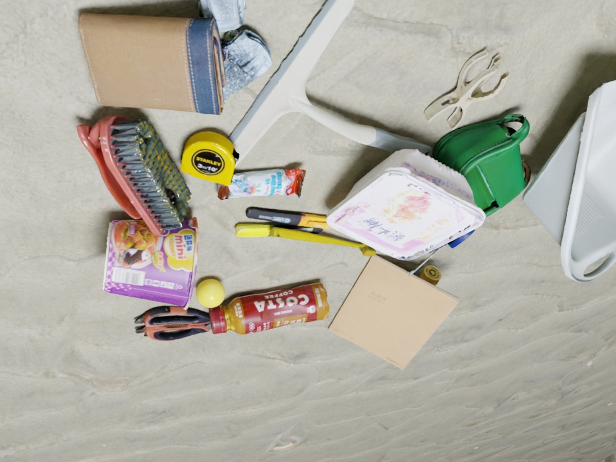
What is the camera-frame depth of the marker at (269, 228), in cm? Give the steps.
Opposite edges: (234, 229), (320, 230)
Actual size parallel to the image plane: about 11.3 cm
Size in pixels = sqrt((320 - 234)^2 + (230 - 229)^2) = 86 px
Focal length: about 610 px
Distance = focal length * actual size / size in pixels = 610 * 11.3 / 86 = 80.2 cm
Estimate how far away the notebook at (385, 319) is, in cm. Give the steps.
Opposite edges: (349, 291), (431, 336)
Actual size parallel to the image plane: about 15.3 cm
Size in pixels = sqrt((431 - 349)^2 + (336 - 291)^2) = 94 px
Distance = focal length * actual size / size in pixels = 610 * 15.3 / 94 = 99.3 cm
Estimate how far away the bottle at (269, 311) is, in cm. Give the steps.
Opposite edges: (210, 320), (327, 300)
Actual size parallel to the image plane: about 17.8 cm
Size in pixels = sqrt((327 - 210)^2 + (320 - 300)^2) = 119 px
Distance = focal length * actual size / size in pixels = 610 * 17.8 / 119 = 91.2 cm
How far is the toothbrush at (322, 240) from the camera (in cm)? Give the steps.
Opposite edges: (270, 229), (376, 252)
Actual size parallel to the image plane: about 14.8 cm
Size in pixels = sqrt((376 - 270)^2 + (252 - 229)^2) = 108 px
Distance = focal length * actual size / size in pixels = 610 * 14.8 / 108 = 83.6 cm
